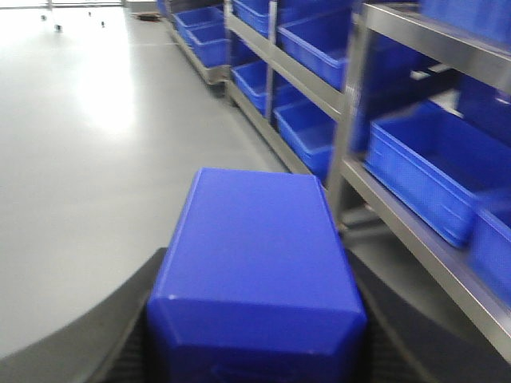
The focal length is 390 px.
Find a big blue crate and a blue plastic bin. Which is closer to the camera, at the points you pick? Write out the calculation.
Big blue crate: at (254, 301), depth: about 8.5 cm
Blue plastic bin: at (249, 75), depth: about 242.9 cm
Compare the depths: 8.5 < 242.9
Answer: big blue crate
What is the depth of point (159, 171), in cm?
197.3
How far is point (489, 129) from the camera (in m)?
1.227
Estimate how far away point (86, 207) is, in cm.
172.4
